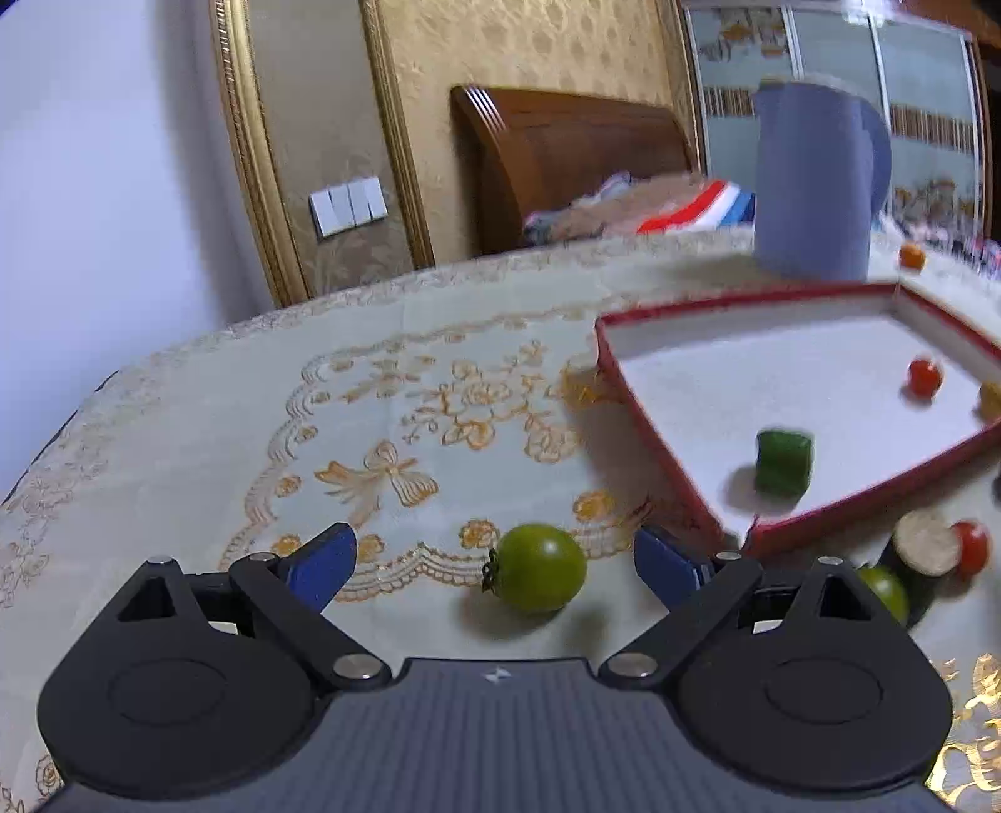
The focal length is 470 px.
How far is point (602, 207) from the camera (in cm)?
120.5
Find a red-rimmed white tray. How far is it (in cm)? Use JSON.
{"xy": [707, 374], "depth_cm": 28.0}
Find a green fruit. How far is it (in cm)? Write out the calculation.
Location: (537, 568)
Edge pixels: (497, 544), (577, 591)
Size in the image = √((577 − 497)² + (591 − 544)²) = 93 px
Actual size ≈ 3.3 cm
Depth = focal length × actual size ÷ size in the image = 470 × 3.3 ÷ 93 = 16.7 cm
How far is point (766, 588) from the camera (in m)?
0.081
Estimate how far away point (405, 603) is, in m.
0.177
